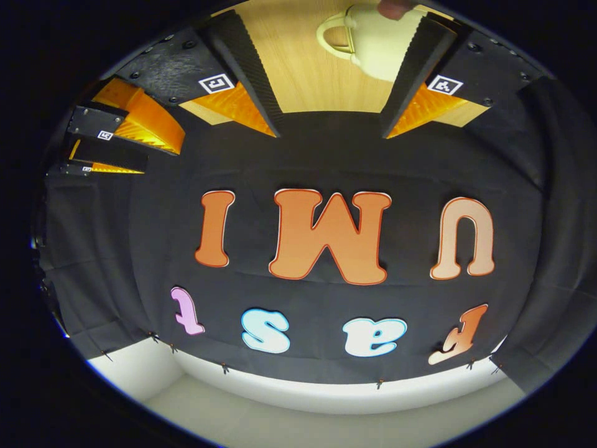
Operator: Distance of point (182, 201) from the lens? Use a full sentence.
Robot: Judging by eye, point (182, 201) is 73.5 centimeters from the camera.
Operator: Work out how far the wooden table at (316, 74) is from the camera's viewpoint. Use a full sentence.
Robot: From the viewpoint of this photo, the wooden table at (316, 74) is 41.9 centimeters away.
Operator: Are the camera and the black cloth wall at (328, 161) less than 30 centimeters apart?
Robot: Nope.
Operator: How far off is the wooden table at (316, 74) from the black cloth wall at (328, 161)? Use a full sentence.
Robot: distance from the black cloth wall at (328, 161) to the wooden table at (316, 74) is roughly 33.2 centimeters
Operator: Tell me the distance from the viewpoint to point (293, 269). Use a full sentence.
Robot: From the viewpoint of this photo, point (293, 269) is 59.8 centimeters away.
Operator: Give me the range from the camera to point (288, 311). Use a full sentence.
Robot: In this image, the depth of point (288, 311) is roughly 59.1 centimeters.
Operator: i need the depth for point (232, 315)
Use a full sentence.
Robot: Point (232, 315) is at a depth of 64.3 centimeters.
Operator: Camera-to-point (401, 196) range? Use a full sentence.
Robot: From the viewpoint of this photo, point (401, 196) is 53.9 centimeters away.
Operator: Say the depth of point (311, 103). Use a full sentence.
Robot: Along the camera's viewing axis, point (311, 103) is 60.0 centimeters out.
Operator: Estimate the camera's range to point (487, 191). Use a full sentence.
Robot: Point (487, 191) is at a depth of 45.5 centimeters.
